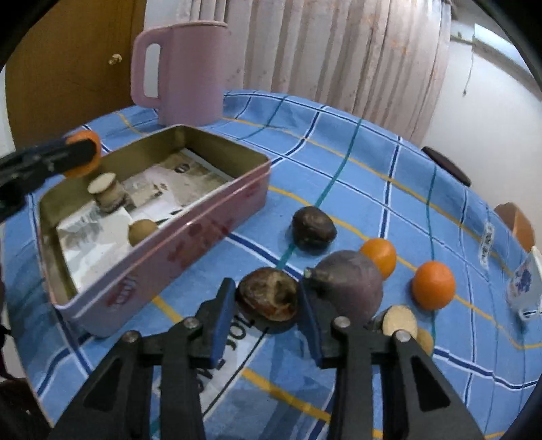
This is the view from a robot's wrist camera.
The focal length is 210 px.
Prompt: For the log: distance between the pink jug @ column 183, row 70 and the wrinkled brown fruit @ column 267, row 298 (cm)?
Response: Just about 37.5 cm.

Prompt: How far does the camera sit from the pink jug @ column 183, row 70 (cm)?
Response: Depth: 25.6 cm.

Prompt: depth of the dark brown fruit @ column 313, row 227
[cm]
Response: Roughly 15.9 cm.

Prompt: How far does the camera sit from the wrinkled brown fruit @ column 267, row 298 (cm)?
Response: The depth is 10.1 cm.

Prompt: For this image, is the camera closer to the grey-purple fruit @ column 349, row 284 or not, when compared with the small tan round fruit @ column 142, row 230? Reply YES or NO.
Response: YES

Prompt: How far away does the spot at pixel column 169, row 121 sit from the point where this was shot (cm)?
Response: Its depth is about 32.2 cm.

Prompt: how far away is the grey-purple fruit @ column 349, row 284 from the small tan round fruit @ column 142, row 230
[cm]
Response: Looks like 14.0 cm.

